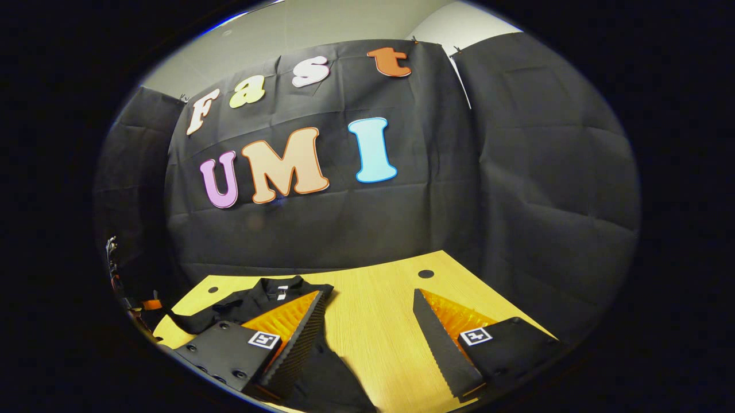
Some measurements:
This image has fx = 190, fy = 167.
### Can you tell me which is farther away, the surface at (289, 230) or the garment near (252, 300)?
the surface at (289, 230)

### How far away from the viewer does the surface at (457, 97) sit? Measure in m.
0.631 m

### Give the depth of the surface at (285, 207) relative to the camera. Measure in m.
0.734 m

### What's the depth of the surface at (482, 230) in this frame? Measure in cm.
81.8 cm

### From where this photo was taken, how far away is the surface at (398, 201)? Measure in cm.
72.9 cm

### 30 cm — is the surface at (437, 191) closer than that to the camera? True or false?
false

